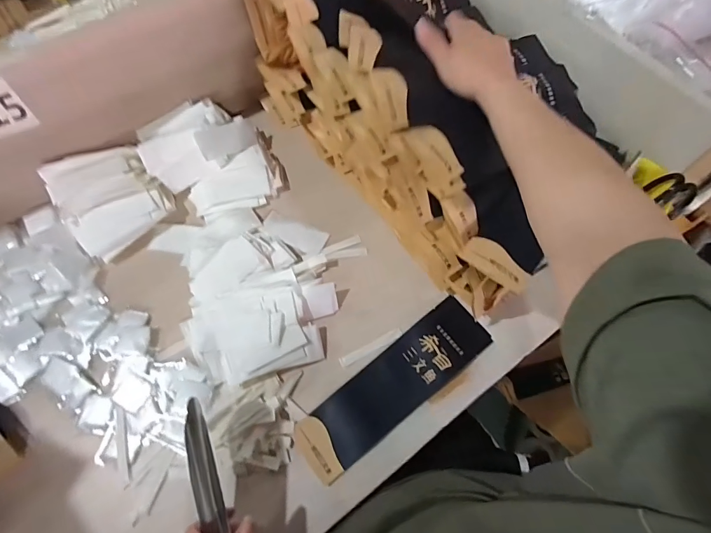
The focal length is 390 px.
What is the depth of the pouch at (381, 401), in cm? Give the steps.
Opposite edges: (305, 459), (472, 315)
Actual size ≈ 28.4 cm
Apparent size = √((472 - 305)² + (459 - 315)²) = 221 px
Depth = focal length × actual size / apparent size = 390 × 28.4 / 221 = 50.1 cm
